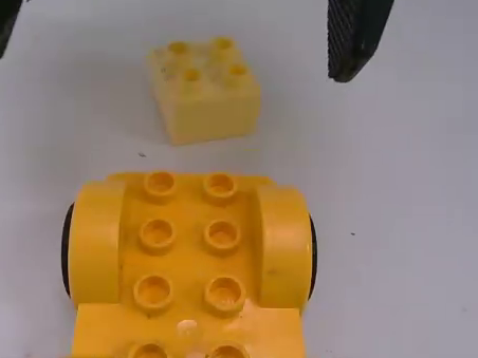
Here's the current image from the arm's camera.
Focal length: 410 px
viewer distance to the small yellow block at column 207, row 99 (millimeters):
137
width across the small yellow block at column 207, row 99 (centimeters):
3.6
